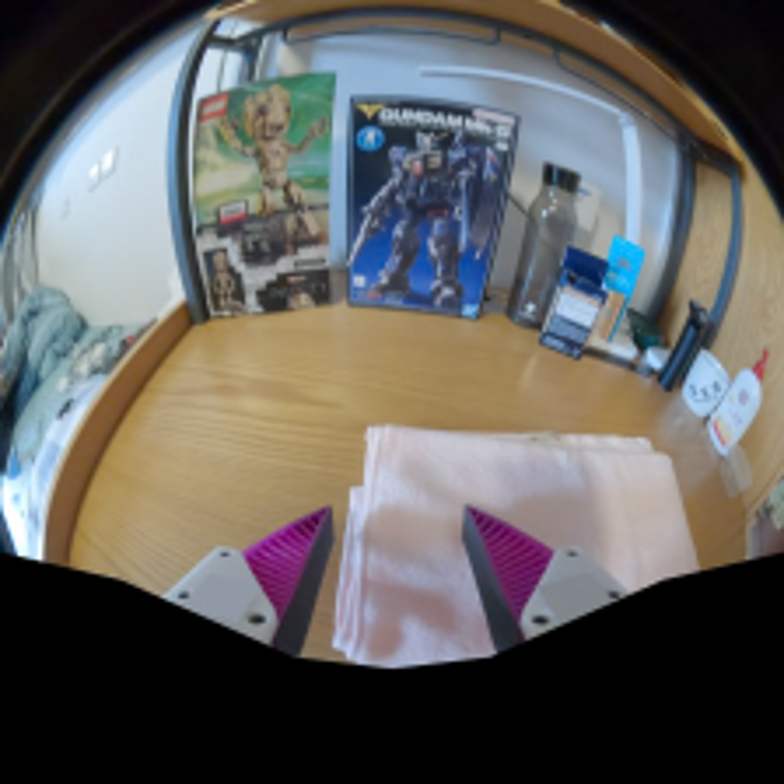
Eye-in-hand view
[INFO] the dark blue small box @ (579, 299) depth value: 33.1 cm
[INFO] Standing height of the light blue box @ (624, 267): 18.3 cm
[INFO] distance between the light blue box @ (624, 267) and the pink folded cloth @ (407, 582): 45.9 cm
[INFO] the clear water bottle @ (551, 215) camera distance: 31.9 cm
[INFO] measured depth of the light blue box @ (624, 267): 31.0 cm
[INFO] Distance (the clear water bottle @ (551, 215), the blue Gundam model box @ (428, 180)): 17.3 cm
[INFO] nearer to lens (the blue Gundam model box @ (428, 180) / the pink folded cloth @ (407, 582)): the pink folded cloth
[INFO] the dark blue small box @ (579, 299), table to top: 13.6 cm
